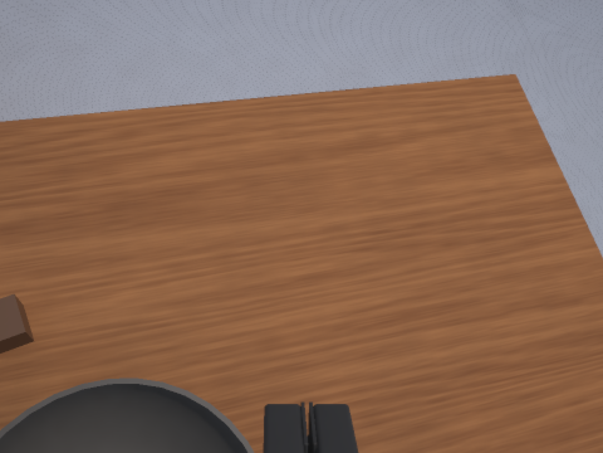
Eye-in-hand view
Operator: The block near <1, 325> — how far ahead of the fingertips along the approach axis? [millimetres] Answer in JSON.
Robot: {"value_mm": 191}
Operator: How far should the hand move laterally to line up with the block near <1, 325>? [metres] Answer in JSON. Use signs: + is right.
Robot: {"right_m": -0.17}
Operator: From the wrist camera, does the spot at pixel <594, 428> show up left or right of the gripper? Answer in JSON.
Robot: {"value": "right"}
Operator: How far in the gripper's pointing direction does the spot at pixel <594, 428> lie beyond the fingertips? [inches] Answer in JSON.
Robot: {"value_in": 9}
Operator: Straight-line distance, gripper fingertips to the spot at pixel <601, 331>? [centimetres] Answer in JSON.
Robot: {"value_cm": 39}
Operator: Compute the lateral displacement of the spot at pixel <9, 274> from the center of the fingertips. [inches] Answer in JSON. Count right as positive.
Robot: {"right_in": -7}
